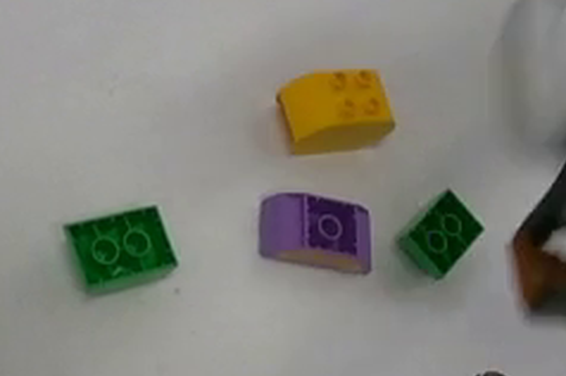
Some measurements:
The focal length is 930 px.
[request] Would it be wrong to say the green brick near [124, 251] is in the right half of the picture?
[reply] yes
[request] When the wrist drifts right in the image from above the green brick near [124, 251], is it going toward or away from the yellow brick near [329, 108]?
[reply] toward
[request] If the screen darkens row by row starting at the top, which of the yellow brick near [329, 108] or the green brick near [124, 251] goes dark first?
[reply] the yellow brick
